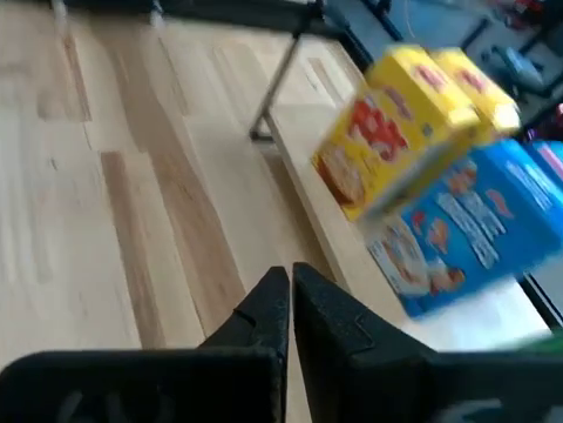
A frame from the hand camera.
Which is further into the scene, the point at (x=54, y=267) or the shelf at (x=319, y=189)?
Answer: The shelf at (x=319, y=189)
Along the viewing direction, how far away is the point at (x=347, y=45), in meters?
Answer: About 0.636 m
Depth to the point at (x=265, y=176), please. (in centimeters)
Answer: About 39.8 cm
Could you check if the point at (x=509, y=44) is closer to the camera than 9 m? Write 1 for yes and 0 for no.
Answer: 1
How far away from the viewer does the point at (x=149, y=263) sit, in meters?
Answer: About 0.293 m
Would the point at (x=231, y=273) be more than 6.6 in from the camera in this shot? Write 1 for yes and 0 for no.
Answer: 1
